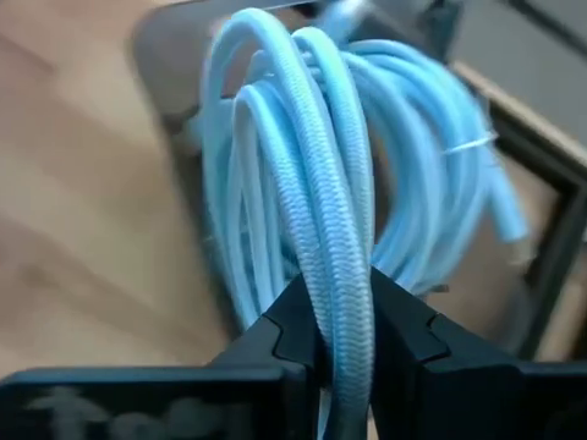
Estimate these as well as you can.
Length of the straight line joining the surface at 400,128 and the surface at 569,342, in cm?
23.0
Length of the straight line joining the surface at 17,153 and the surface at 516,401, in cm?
28.2
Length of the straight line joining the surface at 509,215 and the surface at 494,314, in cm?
11.6
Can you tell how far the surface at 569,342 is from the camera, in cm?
27.2
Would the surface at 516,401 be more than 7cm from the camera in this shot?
No
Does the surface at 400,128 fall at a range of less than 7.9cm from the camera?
No
